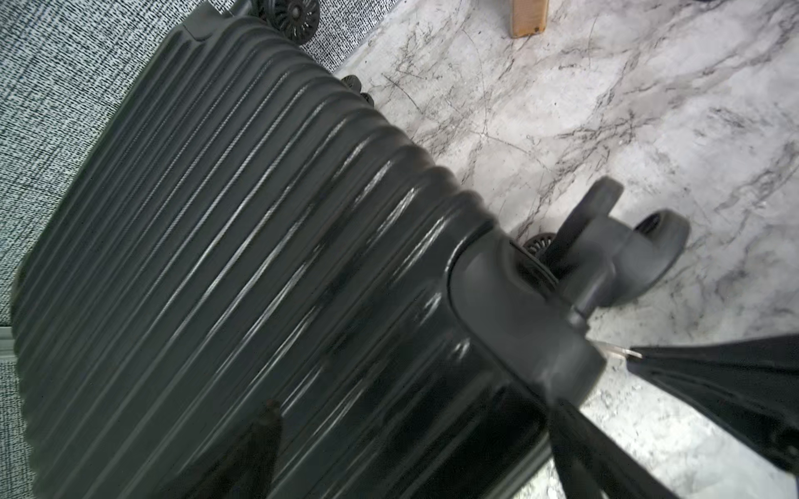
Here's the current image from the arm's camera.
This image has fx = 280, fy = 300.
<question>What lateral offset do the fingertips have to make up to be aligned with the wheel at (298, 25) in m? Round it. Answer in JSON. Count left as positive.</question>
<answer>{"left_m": 0.10}</answer>
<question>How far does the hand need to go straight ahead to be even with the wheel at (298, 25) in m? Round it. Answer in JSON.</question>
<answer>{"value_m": 0.26}</answer>
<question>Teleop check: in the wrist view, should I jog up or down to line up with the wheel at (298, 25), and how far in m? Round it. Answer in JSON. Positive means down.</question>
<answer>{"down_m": -0.15}</answer>
